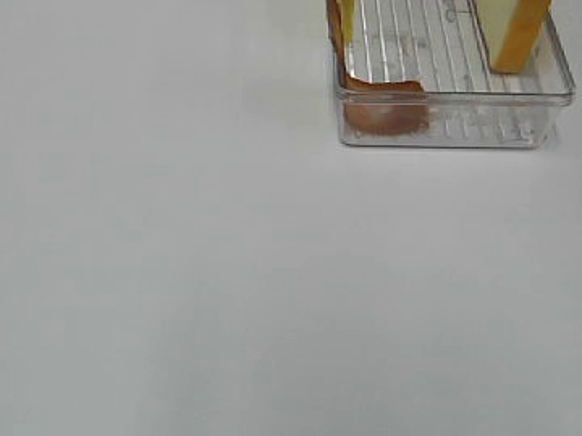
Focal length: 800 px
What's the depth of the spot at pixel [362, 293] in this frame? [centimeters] 41.8 cm
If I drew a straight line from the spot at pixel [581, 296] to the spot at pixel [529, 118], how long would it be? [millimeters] 109 mm
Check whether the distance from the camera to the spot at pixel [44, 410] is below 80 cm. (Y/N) Y
